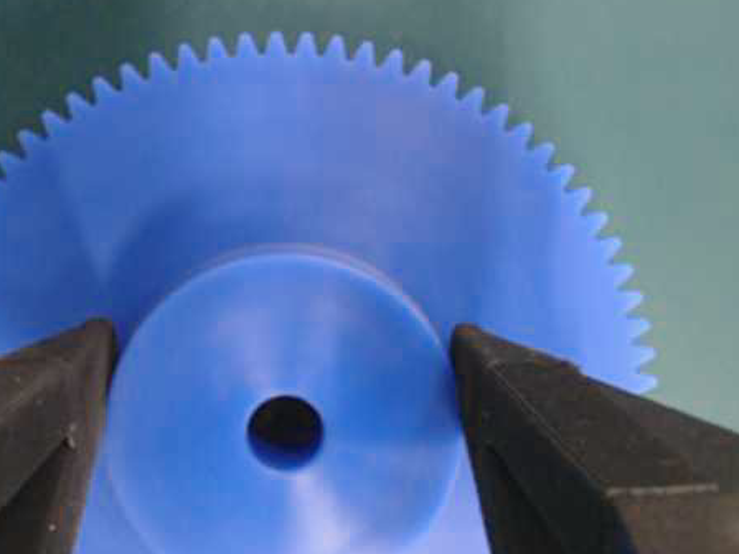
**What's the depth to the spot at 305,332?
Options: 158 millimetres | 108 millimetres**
158 millimetres

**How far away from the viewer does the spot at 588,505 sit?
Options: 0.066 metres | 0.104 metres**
0.104 metres

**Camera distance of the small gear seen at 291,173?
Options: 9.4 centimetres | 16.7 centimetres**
16.7 centimetres

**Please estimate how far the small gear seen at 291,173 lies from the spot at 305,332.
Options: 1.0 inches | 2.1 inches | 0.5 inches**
1.0 inches

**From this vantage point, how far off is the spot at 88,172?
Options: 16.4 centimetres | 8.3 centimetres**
16.4 centimetres

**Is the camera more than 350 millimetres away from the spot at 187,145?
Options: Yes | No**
No

